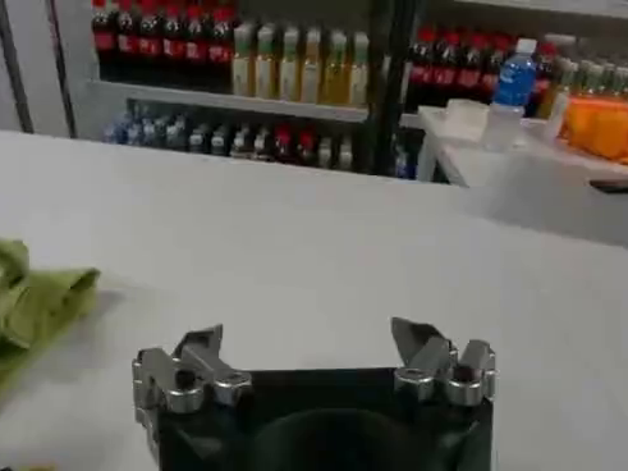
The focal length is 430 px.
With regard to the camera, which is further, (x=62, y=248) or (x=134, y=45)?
(x=134, y=45)

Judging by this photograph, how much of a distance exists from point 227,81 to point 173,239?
1.02 metres

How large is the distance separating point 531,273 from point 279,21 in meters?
1.36

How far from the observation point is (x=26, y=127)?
6.537 feet

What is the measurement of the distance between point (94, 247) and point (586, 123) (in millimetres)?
955

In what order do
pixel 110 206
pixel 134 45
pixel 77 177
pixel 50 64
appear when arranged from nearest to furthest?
pixel 110 206
pixel 77 177
pixel 134 45
pixel 50 64

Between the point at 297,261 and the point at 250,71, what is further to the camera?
the point at 250,71

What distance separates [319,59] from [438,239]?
932 mm

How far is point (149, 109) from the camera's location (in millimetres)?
1573

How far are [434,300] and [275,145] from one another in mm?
1082

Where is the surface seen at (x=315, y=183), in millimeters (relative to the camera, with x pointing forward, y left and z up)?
(620, -1, 75)

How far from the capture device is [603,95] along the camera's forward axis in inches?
51.10

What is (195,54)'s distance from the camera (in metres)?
1.27

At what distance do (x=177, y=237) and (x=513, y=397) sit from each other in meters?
0.35

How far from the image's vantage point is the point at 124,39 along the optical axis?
1266mm

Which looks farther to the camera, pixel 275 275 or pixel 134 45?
pixel 134 45

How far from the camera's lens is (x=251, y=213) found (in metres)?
0.52

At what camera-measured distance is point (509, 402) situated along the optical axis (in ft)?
1.00

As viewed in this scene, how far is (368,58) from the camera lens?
50.48 inches

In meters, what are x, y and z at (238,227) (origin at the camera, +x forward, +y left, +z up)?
(0.486, 0.087, 0.009)

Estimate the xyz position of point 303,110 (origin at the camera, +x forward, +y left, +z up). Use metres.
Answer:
(1.311, 0.033, 0.383)

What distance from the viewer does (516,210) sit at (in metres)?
0.62

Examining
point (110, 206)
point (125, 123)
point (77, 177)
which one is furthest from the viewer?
point (125, 123)
